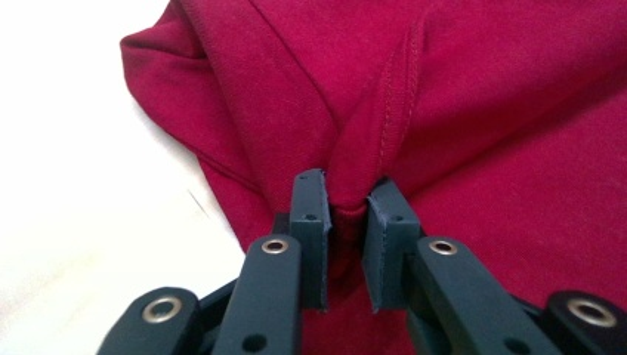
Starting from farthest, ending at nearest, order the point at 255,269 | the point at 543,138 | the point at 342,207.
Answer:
the point at 543,138, the point at 342,207, the point at 255,269

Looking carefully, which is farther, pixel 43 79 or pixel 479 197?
pixel 43 79

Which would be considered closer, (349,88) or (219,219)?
(349,88)

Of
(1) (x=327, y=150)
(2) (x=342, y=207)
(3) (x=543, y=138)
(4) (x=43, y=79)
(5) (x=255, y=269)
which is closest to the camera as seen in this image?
(5) (x=255, y=269)

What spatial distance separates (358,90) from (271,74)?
0.118ft

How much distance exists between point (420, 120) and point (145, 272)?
131 mm

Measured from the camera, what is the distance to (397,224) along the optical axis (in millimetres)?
74

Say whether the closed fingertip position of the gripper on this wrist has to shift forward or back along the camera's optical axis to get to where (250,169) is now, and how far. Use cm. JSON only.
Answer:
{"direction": "forward", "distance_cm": 2.6}

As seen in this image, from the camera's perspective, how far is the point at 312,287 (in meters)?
0.077

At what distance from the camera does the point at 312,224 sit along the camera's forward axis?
0.074 meters

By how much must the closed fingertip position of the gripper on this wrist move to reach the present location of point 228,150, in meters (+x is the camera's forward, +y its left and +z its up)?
(0.033, 0.048, 0.014)

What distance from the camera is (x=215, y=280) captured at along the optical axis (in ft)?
0.454

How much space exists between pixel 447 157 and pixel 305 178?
0.209 ft

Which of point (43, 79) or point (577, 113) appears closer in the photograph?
point (577, 113)

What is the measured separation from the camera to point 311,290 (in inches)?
3.03

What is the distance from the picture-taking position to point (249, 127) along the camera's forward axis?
12.5 centimetres

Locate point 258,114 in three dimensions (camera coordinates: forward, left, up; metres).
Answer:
(0.125, 0.022, 0.025)

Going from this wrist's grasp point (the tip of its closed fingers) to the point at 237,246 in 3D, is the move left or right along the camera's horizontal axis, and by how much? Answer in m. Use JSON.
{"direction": "left", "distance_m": 0.043}

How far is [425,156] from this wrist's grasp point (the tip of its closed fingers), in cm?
3.6

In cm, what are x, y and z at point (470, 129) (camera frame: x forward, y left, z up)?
(12.3, -6.0, 1.9)

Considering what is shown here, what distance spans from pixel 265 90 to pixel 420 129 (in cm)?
6.1

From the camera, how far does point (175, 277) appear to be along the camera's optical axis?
14.0cm

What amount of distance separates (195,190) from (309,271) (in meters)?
0.103

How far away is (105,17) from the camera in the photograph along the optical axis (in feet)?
0.699

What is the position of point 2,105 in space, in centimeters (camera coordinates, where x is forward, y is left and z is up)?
(17.9, 17.5, 4.0)

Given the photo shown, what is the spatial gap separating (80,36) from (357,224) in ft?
0.741

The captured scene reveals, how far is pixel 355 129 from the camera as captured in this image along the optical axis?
0.105 metres
